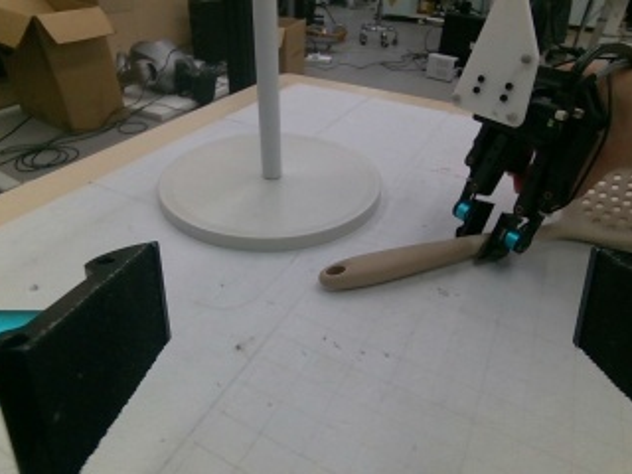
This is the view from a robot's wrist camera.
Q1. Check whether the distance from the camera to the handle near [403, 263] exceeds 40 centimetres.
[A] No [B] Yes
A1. A

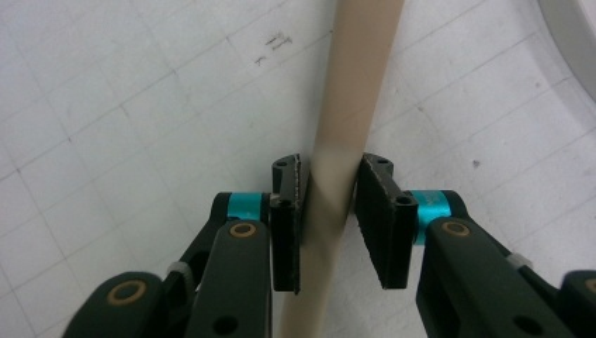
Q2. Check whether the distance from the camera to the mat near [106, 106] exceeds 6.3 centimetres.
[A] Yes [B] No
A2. A

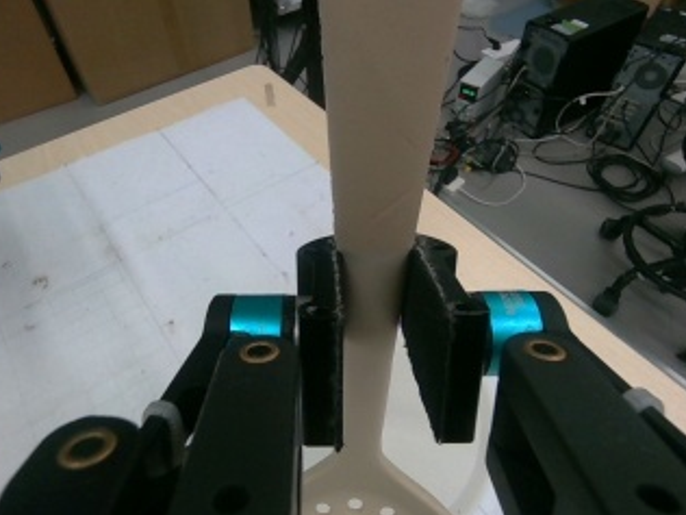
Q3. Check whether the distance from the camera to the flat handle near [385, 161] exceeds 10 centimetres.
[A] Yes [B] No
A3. B

